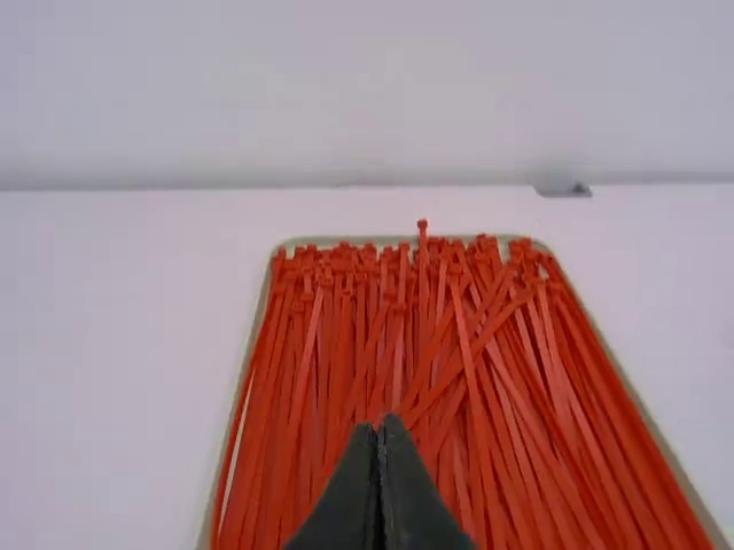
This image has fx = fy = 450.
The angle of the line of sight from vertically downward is 53 degrees.
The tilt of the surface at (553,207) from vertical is 90 degrees.
